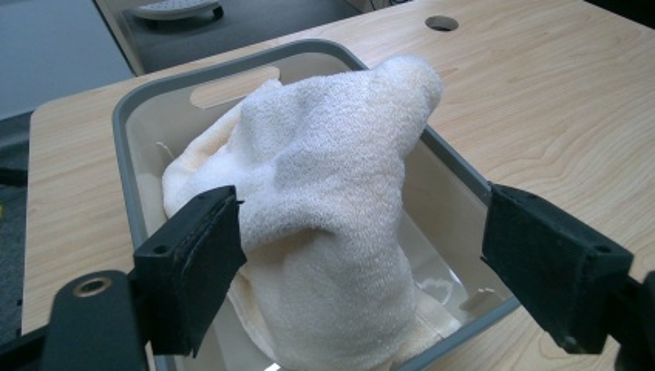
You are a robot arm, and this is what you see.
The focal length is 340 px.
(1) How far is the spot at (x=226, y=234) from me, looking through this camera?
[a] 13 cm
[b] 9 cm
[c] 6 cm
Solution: [b] 9 cm
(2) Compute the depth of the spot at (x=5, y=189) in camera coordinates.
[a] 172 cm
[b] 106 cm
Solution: [b] 106 cm
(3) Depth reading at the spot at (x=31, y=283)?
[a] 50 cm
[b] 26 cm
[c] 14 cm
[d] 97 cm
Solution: [b] 26 cm
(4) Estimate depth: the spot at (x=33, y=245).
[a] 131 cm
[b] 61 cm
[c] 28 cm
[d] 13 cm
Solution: [c] 28 cm
